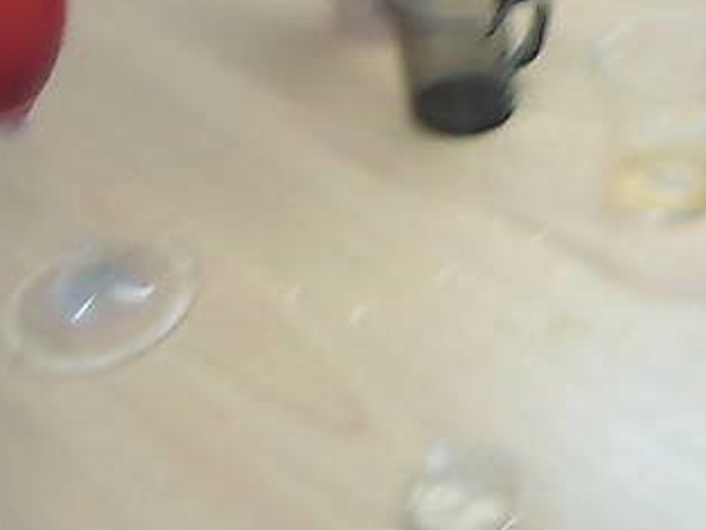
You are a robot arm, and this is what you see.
The estimated depth of the surface at (186, 418) from the camera is 36.3 centimetres.
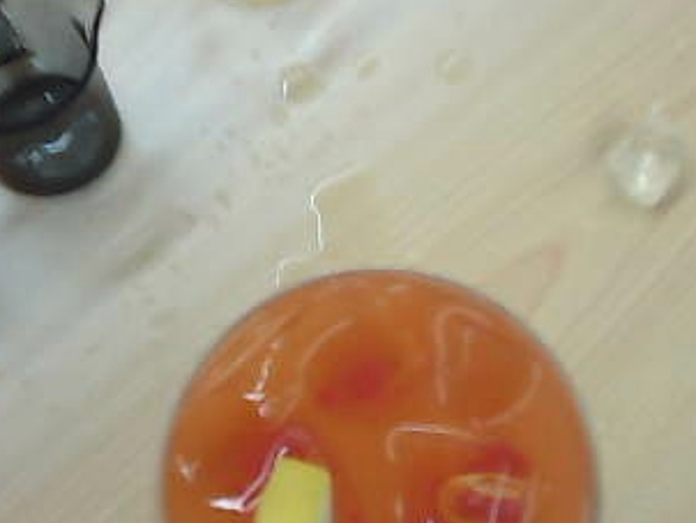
The estimated depth of the surface at (222, 143) from the camera is 38.5 centimetres.
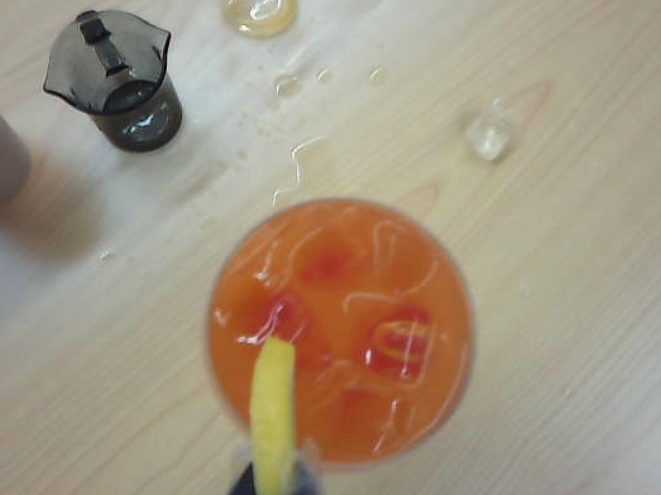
The estimated depth of the surface at (503, 469) from the camera is 32.1 centimetres.
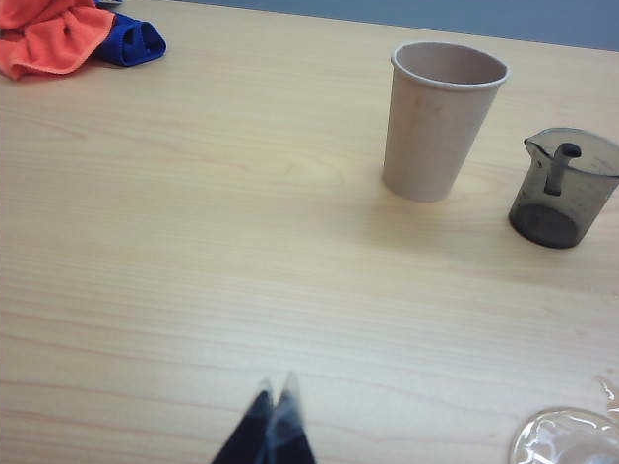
The estimated depth of the surface at (69, 22) from the camera is 45.3 centimetres.
